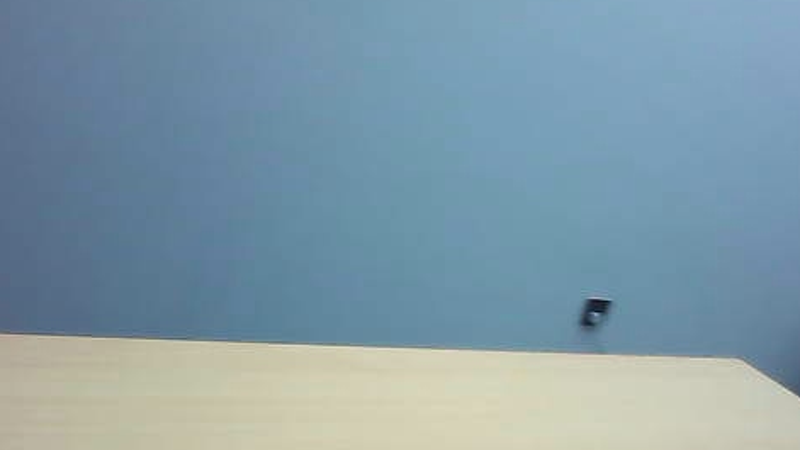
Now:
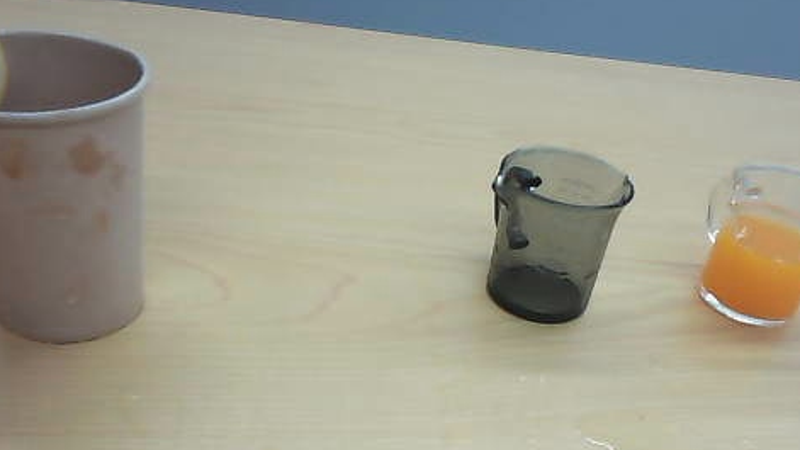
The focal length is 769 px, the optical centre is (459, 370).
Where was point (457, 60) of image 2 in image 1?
[176, 370]
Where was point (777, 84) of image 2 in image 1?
[504, 362]
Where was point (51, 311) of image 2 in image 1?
out of view
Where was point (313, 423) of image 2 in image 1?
out of view
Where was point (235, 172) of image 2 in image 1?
out of view
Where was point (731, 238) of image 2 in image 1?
out of view
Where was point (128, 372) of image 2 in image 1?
out of view
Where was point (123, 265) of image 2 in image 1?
out of view
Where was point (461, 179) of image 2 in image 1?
out of view
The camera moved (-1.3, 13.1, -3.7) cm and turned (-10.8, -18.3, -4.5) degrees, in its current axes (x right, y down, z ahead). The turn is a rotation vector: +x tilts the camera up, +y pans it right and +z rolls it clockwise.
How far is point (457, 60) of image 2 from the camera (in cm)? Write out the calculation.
In image 1: (176, 370)
Lens distortion: small
With the camera's turn undone = (176, 370) rotated by (10.8, 18.3, 4.5) degrees = (437, 215)
Disparity in y = 215 - 60 = 155 px
Pixels from centre = 215 - 370 = -155 px
Depth = (focal length * move down - pixels from centre * move ahead) / disparity = (769 * 13.1 - (-155) * (-3.7)) / 155 = (10073.9 - 573.5) / 155 = 9500.4 / 155 = 61.3 cm
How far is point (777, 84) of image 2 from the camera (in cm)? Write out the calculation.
In image 1: (504, 362)
Lens distortion: small
With the camera's turn undone = (504, 362) rotated by (10.8, 18.3, 4.5) degrees = (775, 222)
Disparity in y = 222 - 84 = 138 px
Pixels from centre = 222 - 370 = -148 px
Depth = (focal length * move down - pixels from centre * move ahead) / disparity = (769 * 13.1 - (-148) * (-3.7)) / 138 = (10073.9 - 547.6) / 138 = 9526.3 / 138 = 69.0 cm
